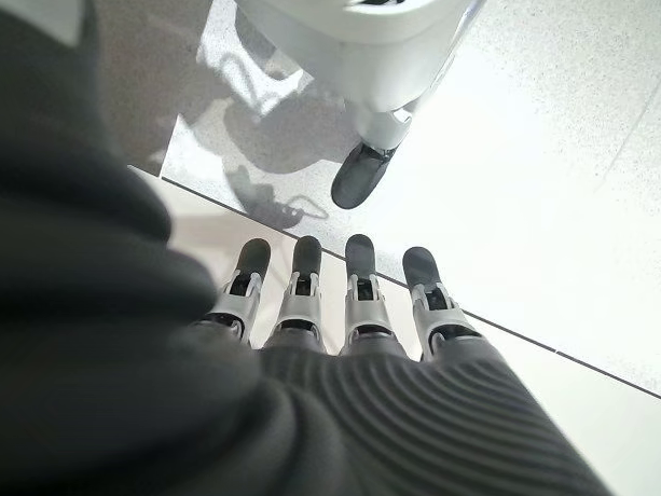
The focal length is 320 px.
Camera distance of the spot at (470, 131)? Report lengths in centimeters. approximately 54.4 centimeters
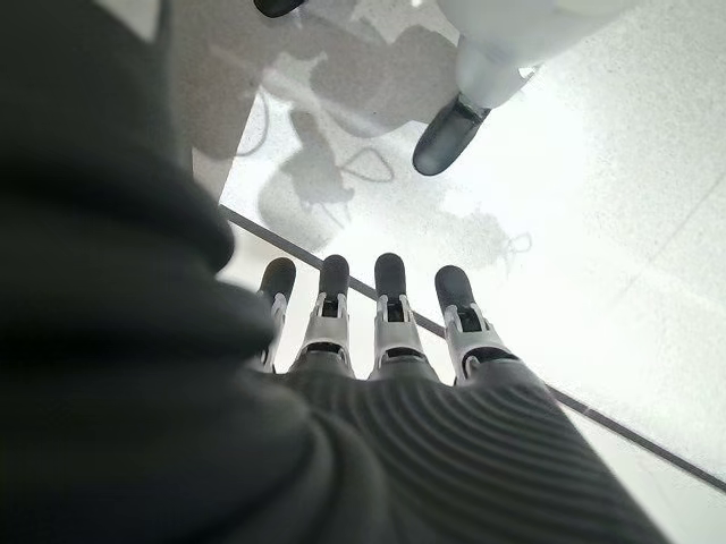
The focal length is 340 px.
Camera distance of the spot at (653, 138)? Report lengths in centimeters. approximately 48.5 centimeters
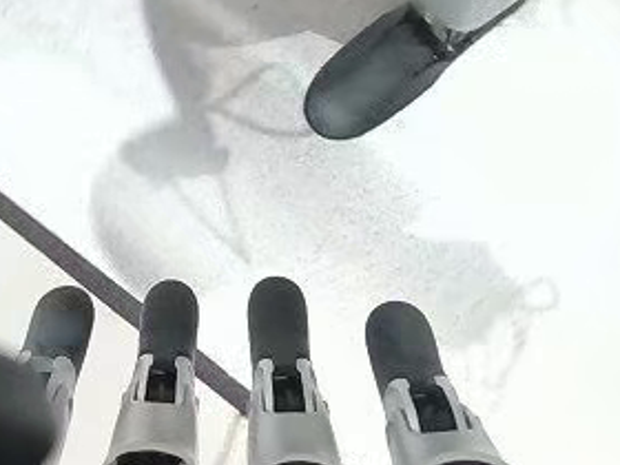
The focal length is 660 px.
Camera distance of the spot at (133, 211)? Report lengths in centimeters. approximately 58.4 centimeters
